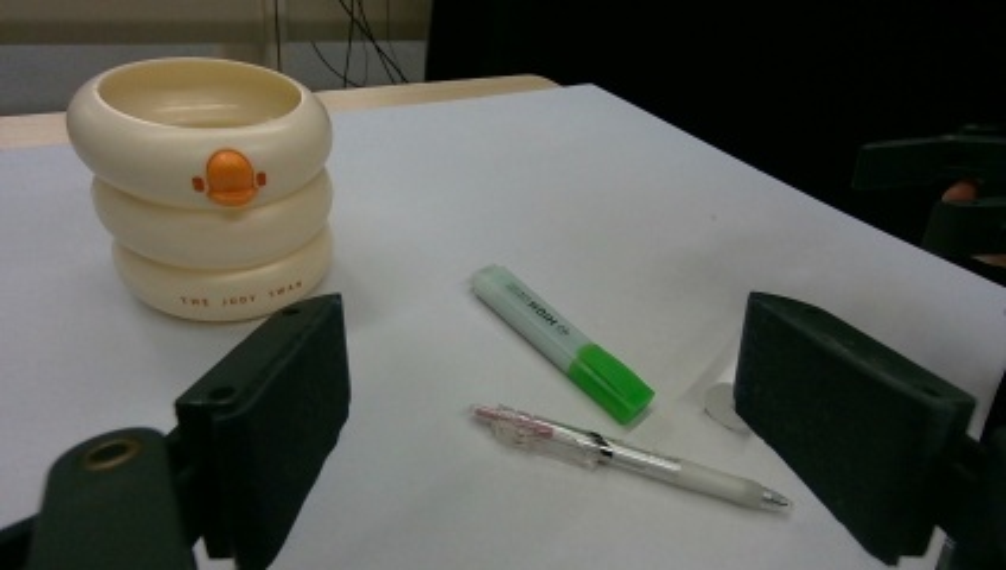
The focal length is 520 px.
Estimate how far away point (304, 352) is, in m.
0.08
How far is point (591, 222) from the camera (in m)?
0.41
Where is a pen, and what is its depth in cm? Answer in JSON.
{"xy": [530, 433], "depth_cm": 23.8}
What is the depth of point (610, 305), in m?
0.33
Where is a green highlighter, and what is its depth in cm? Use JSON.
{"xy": [596, 371], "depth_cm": 26.1}
